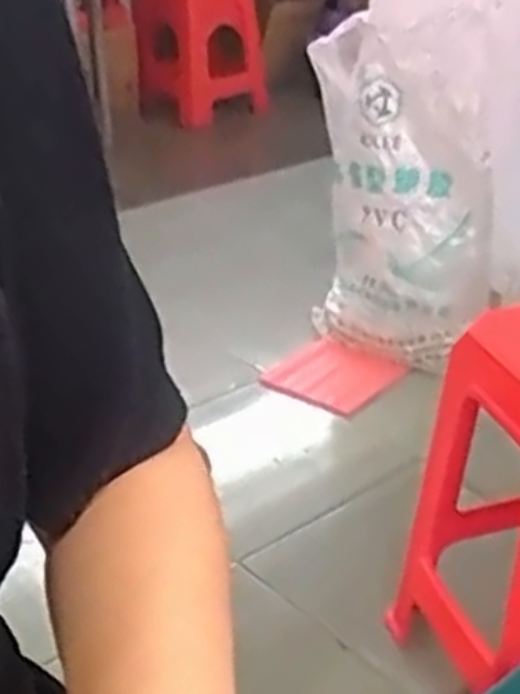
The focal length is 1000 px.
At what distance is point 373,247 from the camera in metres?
1.88

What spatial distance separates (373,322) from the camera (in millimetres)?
1905

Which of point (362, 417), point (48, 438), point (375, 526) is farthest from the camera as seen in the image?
point (362, 417)

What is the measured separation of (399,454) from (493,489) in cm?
21.3

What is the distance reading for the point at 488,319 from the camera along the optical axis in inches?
42.70

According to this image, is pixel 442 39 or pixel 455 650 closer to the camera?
pixel 455 650

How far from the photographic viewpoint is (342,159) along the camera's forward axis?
192.8cm

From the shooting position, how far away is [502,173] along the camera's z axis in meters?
1.77

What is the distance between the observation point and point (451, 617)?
1.12 meters

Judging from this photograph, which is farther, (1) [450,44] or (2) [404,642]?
(1) [450,44]

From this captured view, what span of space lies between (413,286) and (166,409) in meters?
1.48

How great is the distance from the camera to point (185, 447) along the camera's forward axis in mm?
392

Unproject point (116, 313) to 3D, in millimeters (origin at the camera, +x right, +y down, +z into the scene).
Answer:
(-46, -10, 328)

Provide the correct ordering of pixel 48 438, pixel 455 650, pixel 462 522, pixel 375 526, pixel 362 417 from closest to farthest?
pixel 48 438 < pixel 455 650 < pixel 462 522 < pixel 375 526 < pixel 362 417

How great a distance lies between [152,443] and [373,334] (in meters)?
1.57

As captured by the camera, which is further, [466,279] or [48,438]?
[466,279]

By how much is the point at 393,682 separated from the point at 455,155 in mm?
923

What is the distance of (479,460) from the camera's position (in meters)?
1.54

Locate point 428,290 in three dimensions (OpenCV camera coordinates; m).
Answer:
(0.305, -0.101, 1.817)

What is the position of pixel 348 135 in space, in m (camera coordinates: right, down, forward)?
(0.165, -0.389, 1.894)

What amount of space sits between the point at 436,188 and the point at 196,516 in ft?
4.88

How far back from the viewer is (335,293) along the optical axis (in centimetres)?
202.0

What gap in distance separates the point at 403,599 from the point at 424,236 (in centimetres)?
72.1
